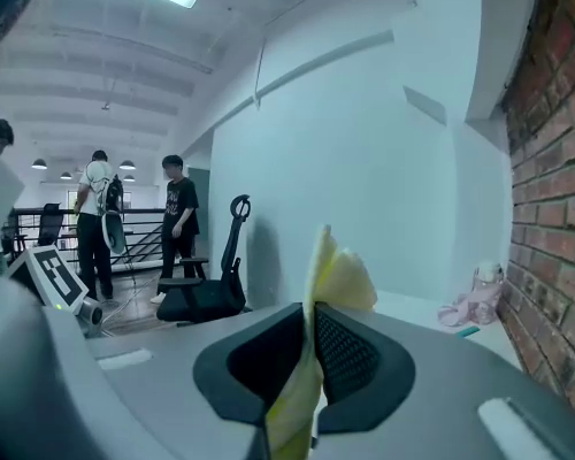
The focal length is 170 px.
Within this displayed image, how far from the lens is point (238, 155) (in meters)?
1.60

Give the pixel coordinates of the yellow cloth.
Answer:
(330, 277)

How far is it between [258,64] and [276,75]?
45.7cm

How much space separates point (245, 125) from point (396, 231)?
63.11 inches

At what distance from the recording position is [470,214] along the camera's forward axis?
0.39 meters

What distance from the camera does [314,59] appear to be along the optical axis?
2.868 ft

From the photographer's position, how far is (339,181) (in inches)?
34.36

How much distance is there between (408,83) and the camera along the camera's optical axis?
0.48 meters

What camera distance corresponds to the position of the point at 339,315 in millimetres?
86

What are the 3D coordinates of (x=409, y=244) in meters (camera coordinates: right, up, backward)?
(0.507, -0.067, -0.617)

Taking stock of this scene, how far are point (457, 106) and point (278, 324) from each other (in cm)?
84.6

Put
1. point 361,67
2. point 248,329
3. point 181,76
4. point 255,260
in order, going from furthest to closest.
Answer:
point 181,76
point 255,260
point 361,67
point 248,329

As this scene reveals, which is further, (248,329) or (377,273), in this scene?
(377,273)

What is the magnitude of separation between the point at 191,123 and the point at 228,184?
6.450ft

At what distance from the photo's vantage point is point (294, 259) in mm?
1120

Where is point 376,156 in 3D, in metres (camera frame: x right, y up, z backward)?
(0.426, 0.354, -0.725)

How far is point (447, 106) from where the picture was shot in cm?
39.3

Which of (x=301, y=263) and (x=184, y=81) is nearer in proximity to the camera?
(x=301, y=263)
